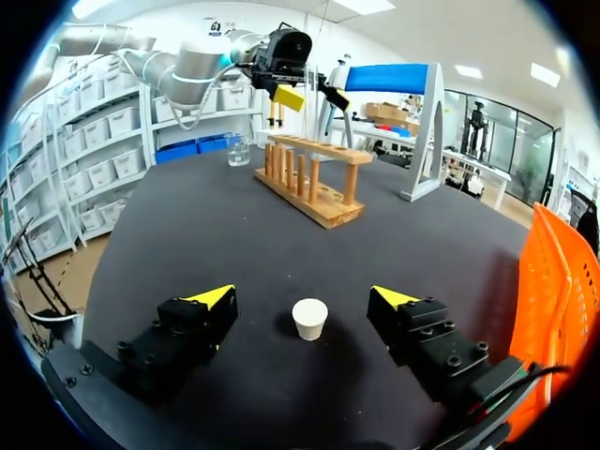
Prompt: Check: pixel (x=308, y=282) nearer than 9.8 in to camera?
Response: yes

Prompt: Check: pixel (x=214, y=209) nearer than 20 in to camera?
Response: yes

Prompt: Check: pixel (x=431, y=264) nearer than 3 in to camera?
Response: no

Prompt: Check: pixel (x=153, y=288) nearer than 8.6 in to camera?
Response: yes

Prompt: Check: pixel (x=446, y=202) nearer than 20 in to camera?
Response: yes

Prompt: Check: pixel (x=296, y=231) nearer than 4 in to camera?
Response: no

